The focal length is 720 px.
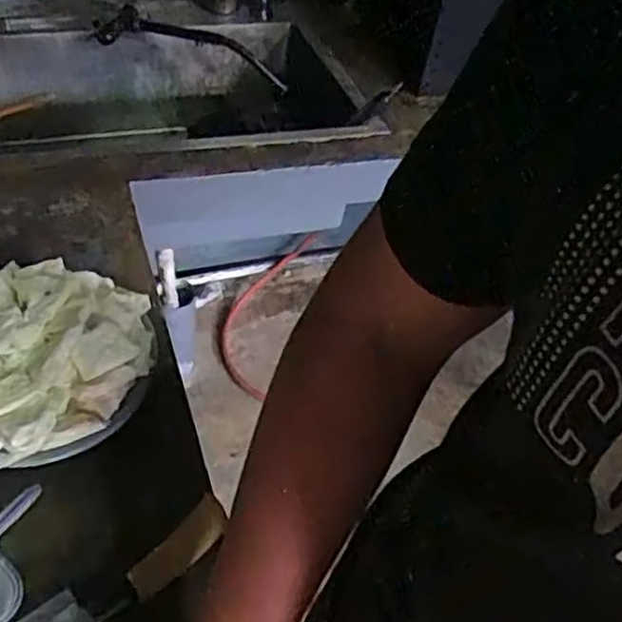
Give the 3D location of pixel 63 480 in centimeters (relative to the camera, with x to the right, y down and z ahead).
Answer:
(-19.6, 13.4, 57.4)

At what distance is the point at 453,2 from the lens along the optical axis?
1.07 m

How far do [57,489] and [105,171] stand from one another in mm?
466

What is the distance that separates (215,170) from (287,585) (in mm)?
619

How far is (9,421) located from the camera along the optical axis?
0.58m

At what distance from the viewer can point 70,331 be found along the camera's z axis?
621mm

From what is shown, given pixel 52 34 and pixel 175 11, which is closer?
pixel 52 34

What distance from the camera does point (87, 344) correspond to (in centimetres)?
62.4

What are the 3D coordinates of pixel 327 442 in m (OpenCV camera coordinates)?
(0.009, 0.076, 0.434)

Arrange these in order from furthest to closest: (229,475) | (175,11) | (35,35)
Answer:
(229,475) → (175,11) → (35,35)

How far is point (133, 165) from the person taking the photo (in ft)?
3.02

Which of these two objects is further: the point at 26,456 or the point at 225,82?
the point at 225,82

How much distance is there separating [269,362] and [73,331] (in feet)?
3.80

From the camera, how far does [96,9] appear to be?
3.894 ft

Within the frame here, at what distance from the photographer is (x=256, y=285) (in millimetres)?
1917

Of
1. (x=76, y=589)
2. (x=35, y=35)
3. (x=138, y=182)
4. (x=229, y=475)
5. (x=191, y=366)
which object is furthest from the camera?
(x=191, y=366)

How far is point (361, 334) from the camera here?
0.41 m

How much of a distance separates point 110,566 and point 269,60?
101.6 centimetres

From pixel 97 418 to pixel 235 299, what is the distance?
1279 millimetres

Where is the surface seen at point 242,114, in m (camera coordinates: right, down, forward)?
(-0.132, -0.381, 1.365)

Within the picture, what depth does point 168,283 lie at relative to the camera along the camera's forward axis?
4.707 feet

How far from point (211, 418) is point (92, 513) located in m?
1.08
